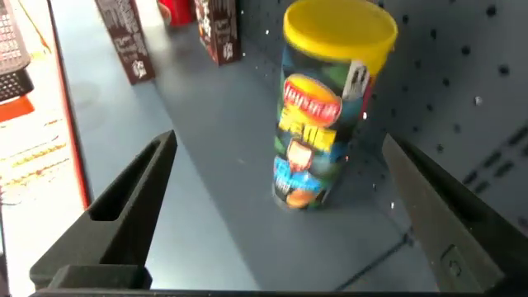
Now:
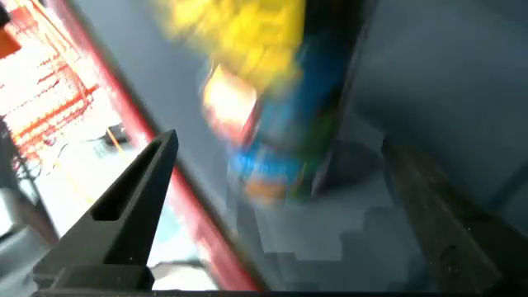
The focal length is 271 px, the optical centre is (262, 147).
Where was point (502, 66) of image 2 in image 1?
[349, 218]
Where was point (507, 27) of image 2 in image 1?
[360, 189]
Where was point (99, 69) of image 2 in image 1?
[74, 167]
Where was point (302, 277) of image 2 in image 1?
out of view
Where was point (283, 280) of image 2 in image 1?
out of view
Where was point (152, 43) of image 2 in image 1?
[118, 153]
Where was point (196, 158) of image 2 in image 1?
hidden
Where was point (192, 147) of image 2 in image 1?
hidden
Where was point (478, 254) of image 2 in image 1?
on the gripper
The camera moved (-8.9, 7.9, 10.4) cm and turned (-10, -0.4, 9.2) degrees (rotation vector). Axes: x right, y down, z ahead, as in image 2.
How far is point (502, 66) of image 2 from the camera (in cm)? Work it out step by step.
In image 1: (349, 218)
Lens distortion: small
With the camera's turn undone = (349, 218) rotated by (10, 0.4, -9.2) degrees = (355, 155)
Shift in x = 355 - 502 = -147 px
Pixels from centre = 355 - 262 = 93 px
Depth = (focal length × move right - pixels from centre × move ahead) / shift = (271 × (-8.9) - 93 × 10.4) / (-147) = (-2411.9 - 967.2) / (-147) = -3379.1 / (-147) = 23.0 cm
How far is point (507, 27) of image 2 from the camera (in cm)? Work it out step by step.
In image 1: (360, 189)
Lens distortion: small
With the camera's turn undone = (360, 189) rotated by (10, 0.4, -9.2) degrees = (363, 125)
Shift in x = 363 - 507 = -144 px
Pixels from centre = 363 - 262 = 101 px
Depth = (focal length × move right - pixels from centre × move ahead) / shift = (271 × (-8.9) - 101 × 10.4) / (-144) = (-2411.9 - 1050.4) / (-144) = -3462.3 / (-144) = 24.0 cm
